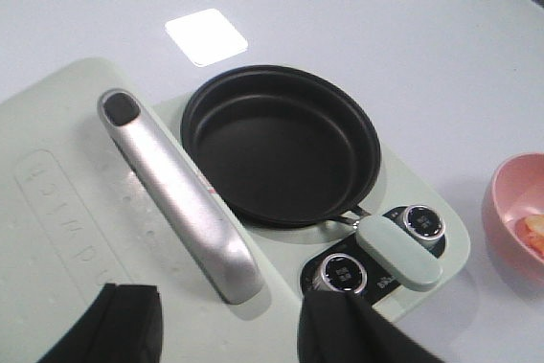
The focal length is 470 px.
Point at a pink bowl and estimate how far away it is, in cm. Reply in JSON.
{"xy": [515, 192], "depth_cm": 44.6}
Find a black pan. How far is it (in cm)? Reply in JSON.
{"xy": [279, 139], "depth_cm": 41.0}
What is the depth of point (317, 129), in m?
0.42
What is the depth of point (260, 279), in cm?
23.8
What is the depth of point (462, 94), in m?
0.57
